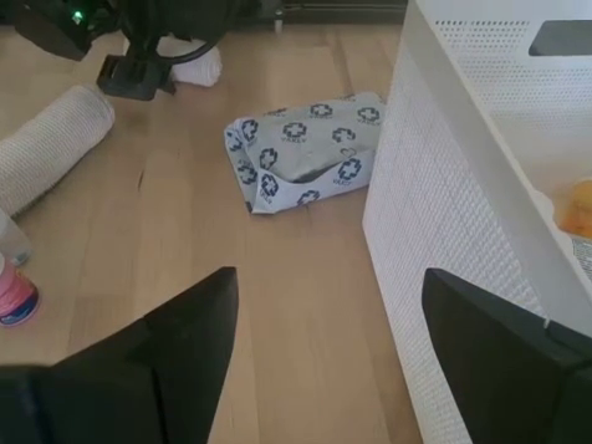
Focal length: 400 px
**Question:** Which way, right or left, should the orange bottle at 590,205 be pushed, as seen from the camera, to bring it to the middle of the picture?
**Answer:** Left

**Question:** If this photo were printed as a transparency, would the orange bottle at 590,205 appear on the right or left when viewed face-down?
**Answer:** Left

